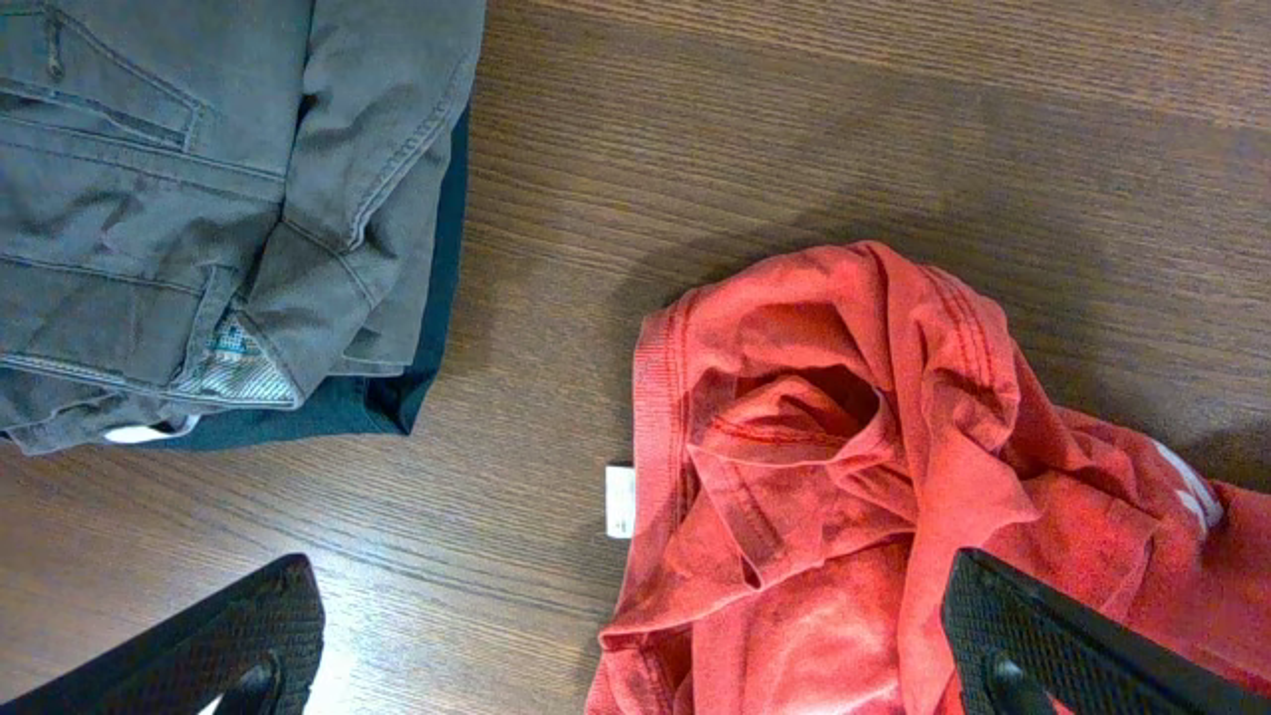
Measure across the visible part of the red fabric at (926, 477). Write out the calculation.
Actual size ~ 21.6 cm
Endpoints: (639, 480), (1199, 476)
Size in the image = sqrt((1199 - 639)**2 + (480 - 476)**2) = 560 px
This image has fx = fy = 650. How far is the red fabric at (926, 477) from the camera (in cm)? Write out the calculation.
Distance from the camera = focal length * actual size / size in the image = 650 * 21.6 / 560 = 25.1 cm
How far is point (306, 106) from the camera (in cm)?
23.1
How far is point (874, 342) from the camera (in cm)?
24.0
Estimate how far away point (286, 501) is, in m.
0.317
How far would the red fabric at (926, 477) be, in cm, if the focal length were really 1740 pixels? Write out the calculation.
Distance from the camera = focal length * actual size / size in the image = 1740 * 21.6 / 560 = 67.1 cm
